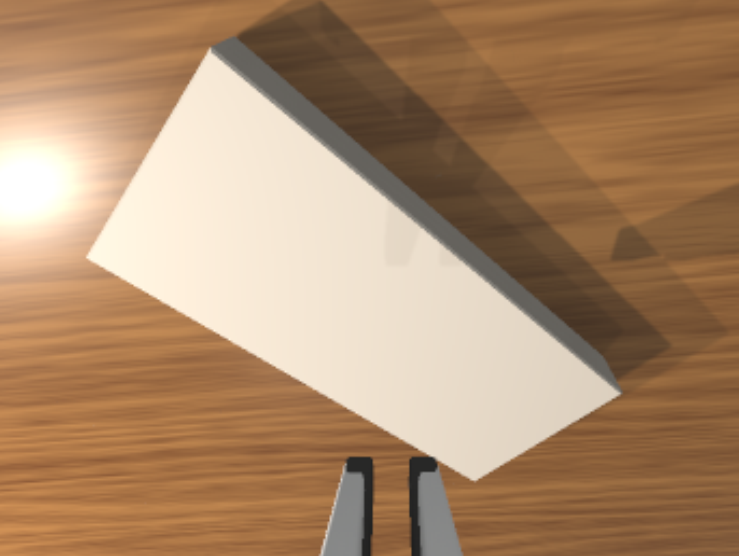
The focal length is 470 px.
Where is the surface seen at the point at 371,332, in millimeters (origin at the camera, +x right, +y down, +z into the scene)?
(1, 20, 165)

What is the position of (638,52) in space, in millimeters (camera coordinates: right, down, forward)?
(77, -64, 135)

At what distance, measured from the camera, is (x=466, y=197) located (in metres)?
0.160

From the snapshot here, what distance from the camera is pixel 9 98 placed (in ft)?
0.491

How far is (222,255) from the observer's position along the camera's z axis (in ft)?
0.492

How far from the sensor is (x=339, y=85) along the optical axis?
0.143 meters

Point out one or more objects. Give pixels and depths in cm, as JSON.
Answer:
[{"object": "box", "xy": [343, 274], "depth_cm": 15.2}]

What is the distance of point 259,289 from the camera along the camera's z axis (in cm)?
15.7

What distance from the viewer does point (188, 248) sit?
0.490 ft

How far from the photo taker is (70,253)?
17.8cm

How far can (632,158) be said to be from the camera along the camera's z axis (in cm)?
15.1
